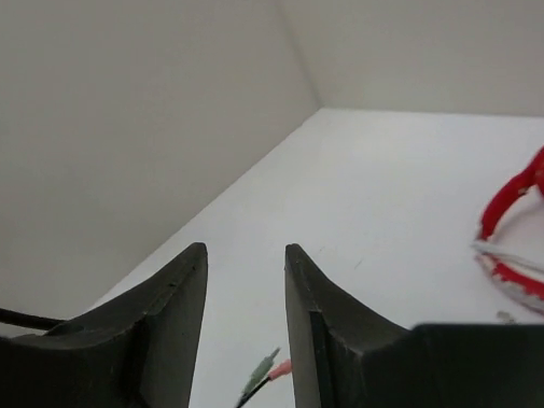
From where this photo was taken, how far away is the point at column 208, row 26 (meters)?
Roughly 0.719 m.

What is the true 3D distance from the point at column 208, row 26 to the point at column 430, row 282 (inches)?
Around 21.6 in, point to point.

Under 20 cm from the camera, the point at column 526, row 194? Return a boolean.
false

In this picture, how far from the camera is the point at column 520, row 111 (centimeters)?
It's 58.0 cm away.

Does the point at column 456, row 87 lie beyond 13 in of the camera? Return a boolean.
true

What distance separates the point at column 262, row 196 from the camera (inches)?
I'd say 28.7 in.

